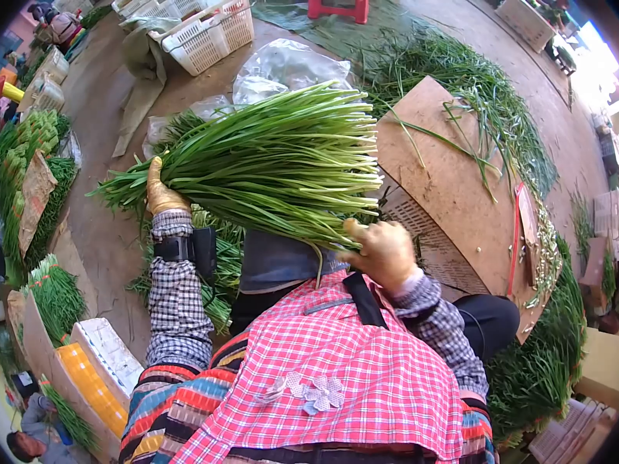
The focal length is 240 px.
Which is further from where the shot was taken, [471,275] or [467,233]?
[471,275]

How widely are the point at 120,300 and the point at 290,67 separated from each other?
1.353 m

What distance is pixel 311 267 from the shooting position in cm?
41.1

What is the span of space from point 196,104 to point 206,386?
3.243 feet

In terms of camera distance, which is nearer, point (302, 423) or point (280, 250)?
point (302, 423)

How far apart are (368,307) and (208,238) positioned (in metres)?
0.254

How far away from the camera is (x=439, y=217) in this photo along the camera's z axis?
1.519ft

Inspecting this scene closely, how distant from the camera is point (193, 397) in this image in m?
0.150

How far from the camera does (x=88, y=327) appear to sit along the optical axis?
0.657 metres

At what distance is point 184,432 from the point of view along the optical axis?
0.122 metres

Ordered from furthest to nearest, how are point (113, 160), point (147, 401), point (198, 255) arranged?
point (113, 160) > point (198, 255) > point (147, 401)

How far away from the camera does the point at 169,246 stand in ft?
1.042

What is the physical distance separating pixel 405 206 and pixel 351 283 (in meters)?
0.326

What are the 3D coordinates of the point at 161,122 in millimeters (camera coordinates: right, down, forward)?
(-658, -504, 832)

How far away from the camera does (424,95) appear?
18.80 inches

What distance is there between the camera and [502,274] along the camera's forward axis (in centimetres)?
45.6

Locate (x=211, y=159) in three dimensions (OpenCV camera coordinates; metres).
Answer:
(-0.156, -0.118, 0.346)

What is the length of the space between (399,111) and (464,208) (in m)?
0.270

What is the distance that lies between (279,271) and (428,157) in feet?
1.343

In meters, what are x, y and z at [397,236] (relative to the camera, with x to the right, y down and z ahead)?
(0.132, 0.006, 0.338)

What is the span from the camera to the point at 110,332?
0.774m

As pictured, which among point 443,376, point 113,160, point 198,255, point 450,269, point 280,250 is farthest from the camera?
point 113,160

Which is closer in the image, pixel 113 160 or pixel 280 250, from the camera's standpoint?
pixel 280 250
